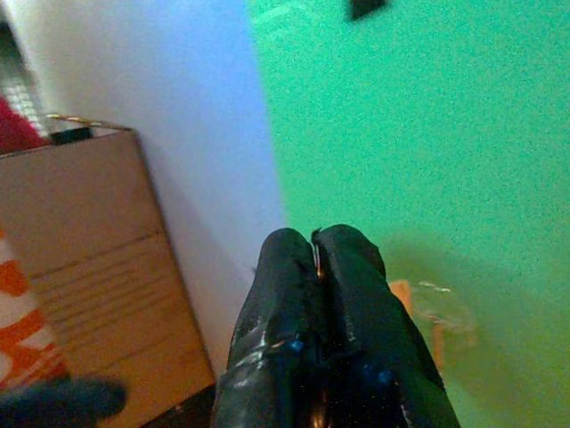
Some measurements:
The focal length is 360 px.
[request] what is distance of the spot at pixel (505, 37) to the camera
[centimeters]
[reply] The spot at pixel (505, 37) sits about 9.7 cm away.
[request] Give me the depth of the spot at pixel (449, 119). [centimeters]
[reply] 11.8 cm from the camera.
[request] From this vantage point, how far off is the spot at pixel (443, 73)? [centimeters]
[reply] The camera is 11.5 cm from the spot at pixel (443, 73).
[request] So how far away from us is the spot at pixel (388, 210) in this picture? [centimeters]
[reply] Approximately 15.0 cm.
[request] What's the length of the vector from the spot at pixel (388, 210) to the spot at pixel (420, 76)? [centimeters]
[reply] Just about 5.4 cm.
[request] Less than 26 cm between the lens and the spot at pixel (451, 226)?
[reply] yes
